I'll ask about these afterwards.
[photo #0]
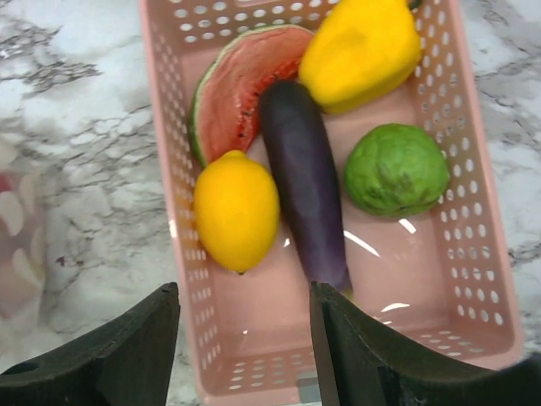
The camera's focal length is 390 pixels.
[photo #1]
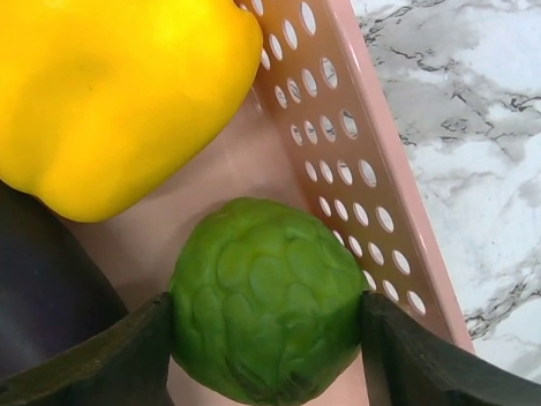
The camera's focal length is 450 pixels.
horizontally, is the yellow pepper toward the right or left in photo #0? Right.
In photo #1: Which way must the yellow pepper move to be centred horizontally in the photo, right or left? Right.
